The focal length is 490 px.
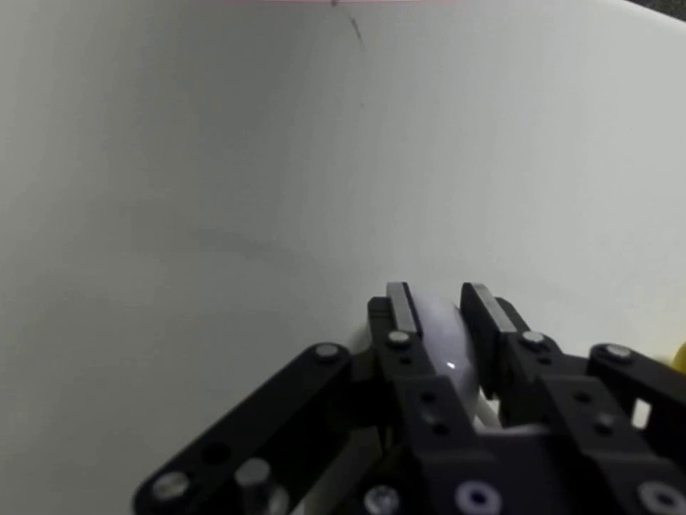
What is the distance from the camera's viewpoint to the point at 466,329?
0.157 meters

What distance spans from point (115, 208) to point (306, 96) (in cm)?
9.5

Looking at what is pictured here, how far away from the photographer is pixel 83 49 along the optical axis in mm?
198

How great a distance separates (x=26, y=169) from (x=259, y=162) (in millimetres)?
97

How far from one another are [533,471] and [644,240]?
18.2 cm

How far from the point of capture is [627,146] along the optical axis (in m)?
0.216

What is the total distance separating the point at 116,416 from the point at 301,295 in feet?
0.337

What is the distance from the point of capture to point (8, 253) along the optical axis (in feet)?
0.690

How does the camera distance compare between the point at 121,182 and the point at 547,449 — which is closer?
the point at 547,449

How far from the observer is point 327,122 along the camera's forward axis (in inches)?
8.19

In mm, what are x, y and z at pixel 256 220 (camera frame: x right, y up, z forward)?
(-38, 16, 214)

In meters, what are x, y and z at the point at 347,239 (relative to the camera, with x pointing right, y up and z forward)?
(0.002, 0.008, 0.217)

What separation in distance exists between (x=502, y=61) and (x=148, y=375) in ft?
0.684

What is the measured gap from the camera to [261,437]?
0.299 feet

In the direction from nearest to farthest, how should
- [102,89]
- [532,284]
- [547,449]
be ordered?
[547,449], [102,89], [532,284]

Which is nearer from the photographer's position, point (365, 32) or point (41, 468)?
point (365, 32)

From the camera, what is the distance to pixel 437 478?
0.237 feet

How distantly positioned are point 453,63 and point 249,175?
3.88 inches

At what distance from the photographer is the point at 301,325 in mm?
223

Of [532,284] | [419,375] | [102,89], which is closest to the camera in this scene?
[419,375]

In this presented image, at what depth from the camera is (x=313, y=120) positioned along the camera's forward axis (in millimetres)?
208

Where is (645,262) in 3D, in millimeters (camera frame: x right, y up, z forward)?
(140, -2, 226)

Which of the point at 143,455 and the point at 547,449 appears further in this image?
the point at 143,455
